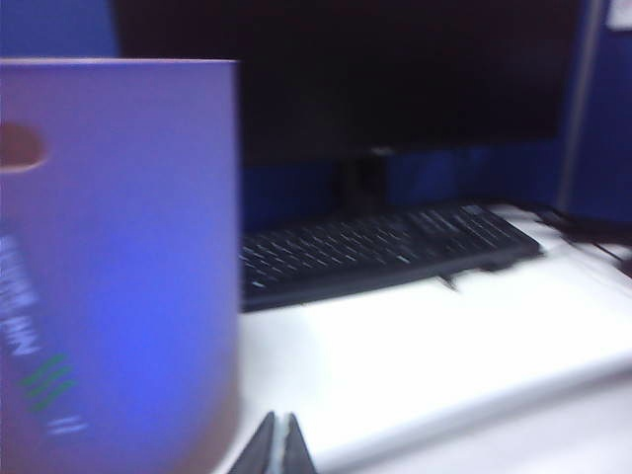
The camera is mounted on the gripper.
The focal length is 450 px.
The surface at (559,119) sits 0.704m from the camera.
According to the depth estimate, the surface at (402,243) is 0.582m from the camera.
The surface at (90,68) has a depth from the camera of 0.167m.
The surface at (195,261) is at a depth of 0.230m.
